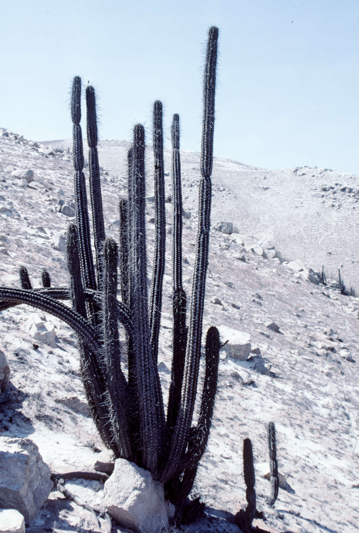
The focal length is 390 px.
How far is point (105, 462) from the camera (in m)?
4.227
